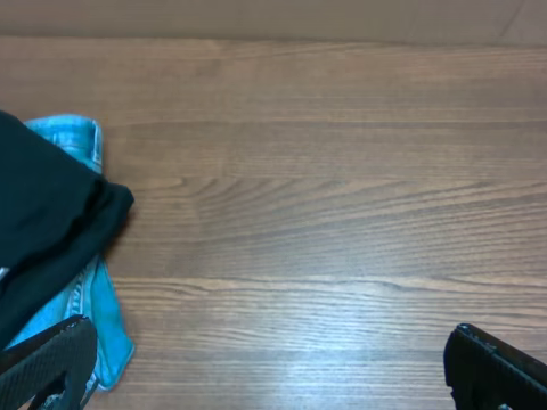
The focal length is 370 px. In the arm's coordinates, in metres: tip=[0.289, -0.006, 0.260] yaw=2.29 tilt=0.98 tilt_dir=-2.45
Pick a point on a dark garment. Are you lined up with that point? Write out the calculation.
Dark garment: at (15, 211)
Spot straight below the gripper: (259, 394)
Offset right in the picture ≈ -0.226 m
Offset up in the picture ≈ 0.142 m
Picture right, in the arm's axes = (cos(yaw), sin(yaw)) = (cos(2.29), sin(2.29)) = (-0.659, 0.752)
Picture up, in the arm's axes = (-sin(yaw), cos(yaw)) = (-0.752, -0.659)
Move = offset right * picture right + offset up * picture up = -0.226 * (-0.659, 0.752) + 0.142 * (-0.752, -0.659) = (0.042, -0.264) m
New position = tip + move = (0.289, -0.006) + (0.042, -0.264) = (0.331, -0.270) m
Distance to move = sqrt(0.042^2 + (-0.264)^2) = 0.267 m
Lined up (within 0.02 m)? 0.267 >= 0.02, so no
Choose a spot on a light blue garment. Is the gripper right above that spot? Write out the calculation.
Light blue garment: at (88, 300)
Spot straight below the gripper: (259, 394)
Offset right in the picture ≈ -0.159 m
Offset up in the picture ≈ 0.074 m
Picture right, in the arm's axes = (cos(yaw), sin(yaw)) = (cos(2.29), sin(2.29)) = (-0.659, 0.752)
Picture up, in the arm's axes = (-sin(yaw), cos(yaw)) = (-0.752, -0.659)
Move = offset right * picture right + offset up * picture up = -0.159 * (-0.659, 0.752) + 0.074 * (-0.752, -0.659) = (0.049, -0.168) m
New position = tip + move = (0.289, -0.006) + (0.049, -0.168) = (0.338, -0.174) m
Distance to move = sqrt(0.049^2 + (-0.168)^2) = 0.175 m
Lined up (within 0.02 m)? 0.175 >= 0.02, so no
